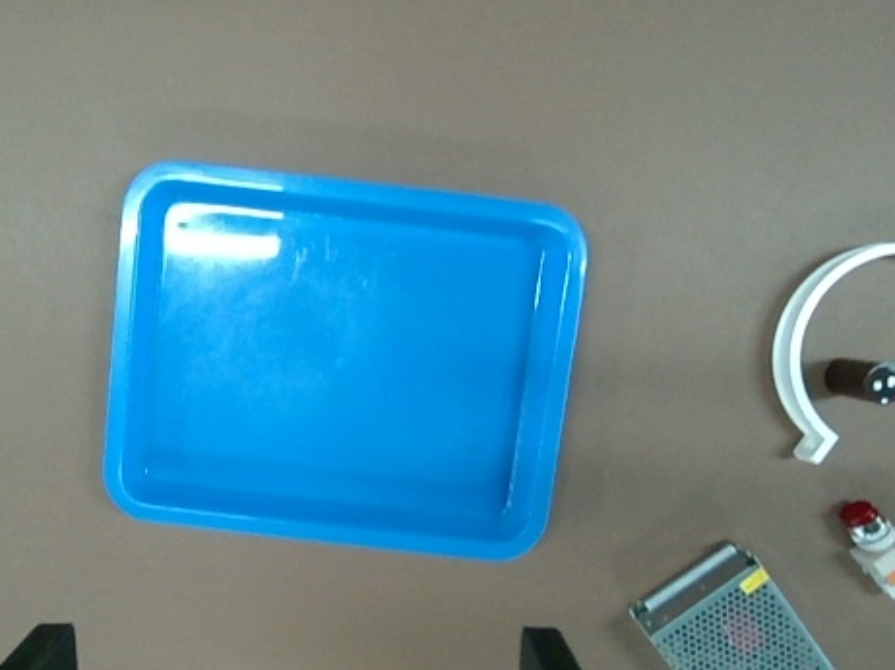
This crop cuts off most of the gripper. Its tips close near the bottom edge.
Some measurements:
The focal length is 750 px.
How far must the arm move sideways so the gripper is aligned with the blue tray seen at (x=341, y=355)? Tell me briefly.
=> 7mm to the right or so.
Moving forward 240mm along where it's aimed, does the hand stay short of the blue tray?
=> yes
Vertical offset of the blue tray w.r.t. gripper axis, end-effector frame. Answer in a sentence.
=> Jog 48mm up.
